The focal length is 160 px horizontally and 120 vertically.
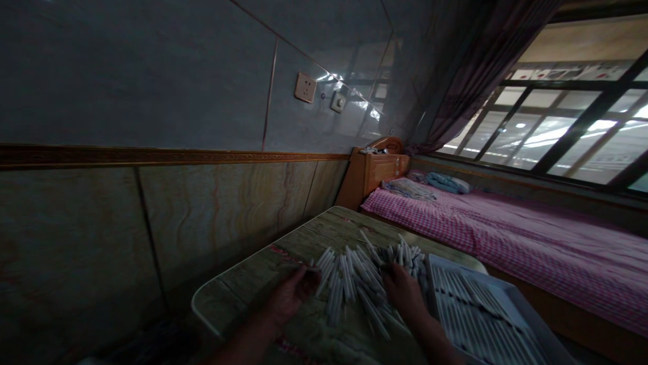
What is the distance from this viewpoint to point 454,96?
1.896 metres

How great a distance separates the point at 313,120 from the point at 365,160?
49.0cm

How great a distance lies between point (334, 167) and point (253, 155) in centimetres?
55.2

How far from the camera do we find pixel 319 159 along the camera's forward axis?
2.752 ft

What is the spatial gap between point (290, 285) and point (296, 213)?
1.942 feet

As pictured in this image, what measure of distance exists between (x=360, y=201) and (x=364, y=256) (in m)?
0.619

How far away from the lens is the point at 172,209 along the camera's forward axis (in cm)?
46.8

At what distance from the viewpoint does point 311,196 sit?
957 millimetres

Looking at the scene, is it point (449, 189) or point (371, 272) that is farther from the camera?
point (449, 189)

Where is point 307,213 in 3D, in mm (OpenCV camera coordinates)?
(-96, 254, 1017)

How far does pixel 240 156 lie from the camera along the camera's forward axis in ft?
1.705

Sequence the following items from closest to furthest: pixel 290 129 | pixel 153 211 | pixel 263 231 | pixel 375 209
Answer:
pixel 153 211
pixel 290 129
pixel 263 231
pixel 375 209

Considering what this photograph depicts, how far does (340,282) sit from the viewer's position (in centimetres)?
42.2

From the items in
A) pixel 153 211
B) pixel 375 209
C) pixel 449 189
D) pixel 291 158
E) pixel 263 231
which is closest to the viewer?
pixel 153 211

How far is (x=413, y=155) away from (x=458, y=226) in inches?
70.89

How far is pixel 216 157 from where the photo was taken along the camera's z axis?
1.558 ft

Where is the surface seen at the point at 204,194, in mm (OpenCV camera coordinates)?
(-349, 46, 508)

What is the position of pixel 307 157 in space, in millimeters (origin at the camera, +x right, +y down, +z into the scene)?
(-75, -149, 752)

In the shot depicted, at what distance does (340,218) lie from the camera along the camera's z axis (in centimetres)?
76.7

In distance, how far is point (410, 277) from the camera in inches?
13.52

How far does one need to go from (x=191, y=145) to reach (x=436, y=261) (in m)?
0.862

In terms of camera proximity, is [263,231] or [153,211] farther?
[263,231]

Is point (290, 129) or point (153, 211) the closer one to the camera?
point (153, 211)
